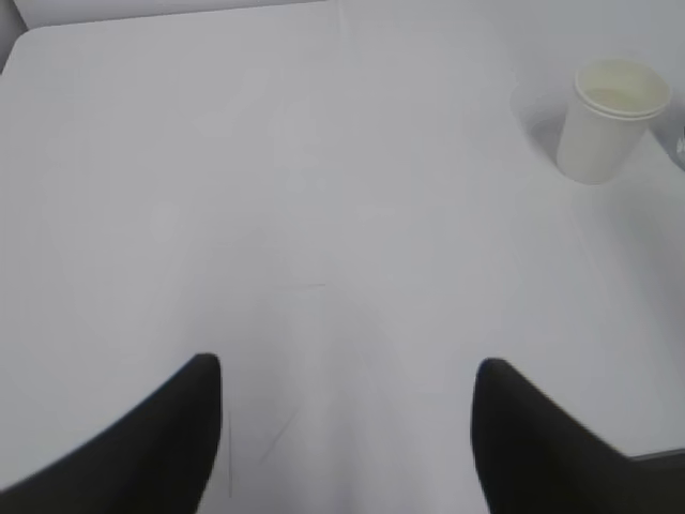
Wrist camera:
[INFO] the spot at pixel (375,140) depth value: 50.0 centimetres
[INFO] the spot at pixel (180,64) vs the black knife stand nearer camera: Not found
